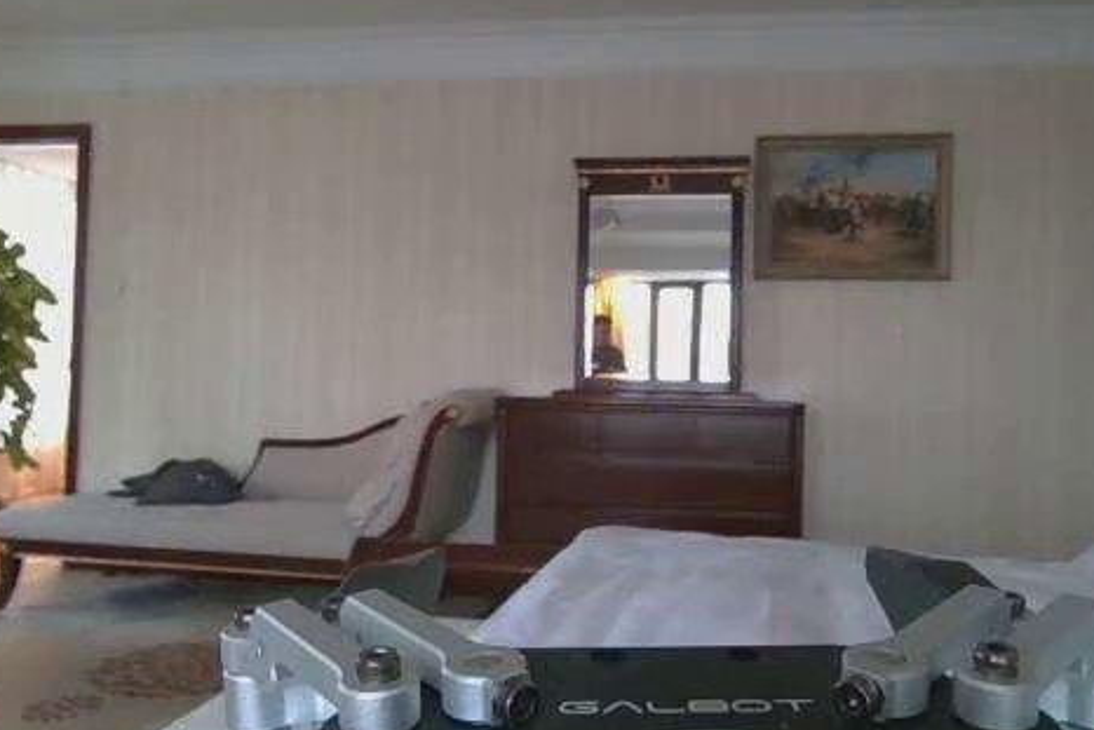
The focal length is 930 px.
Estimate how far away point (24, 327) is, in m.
4.991
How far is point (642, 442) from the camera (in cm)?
347.6
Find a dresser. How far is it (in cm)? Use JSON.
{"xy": [693, 461], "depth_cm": 344.7}
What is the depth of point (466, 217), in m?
4.061
